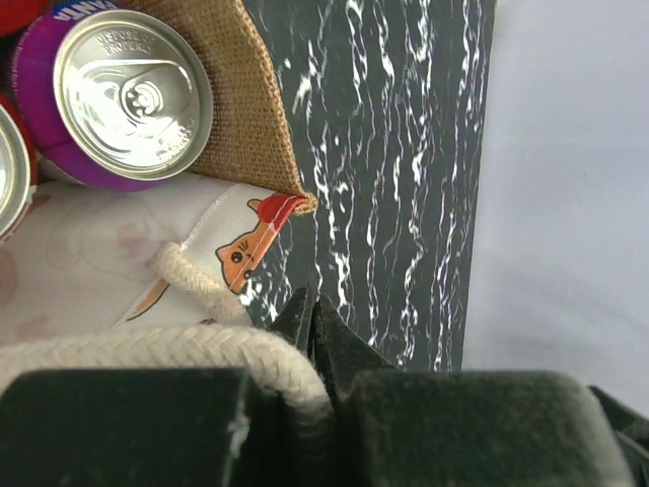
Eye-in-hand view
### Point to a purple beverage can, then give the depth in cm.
(120, 93), 13.3 cm

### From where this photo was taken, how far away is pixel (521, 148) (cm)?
Pixel (521, 148) has a depth from the camera of 70.4 cm.

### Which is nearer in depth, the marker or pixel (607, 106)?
I can't find the marker in this picture.

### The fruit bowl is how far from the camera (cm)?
There isn't a fruit bowl in this view.

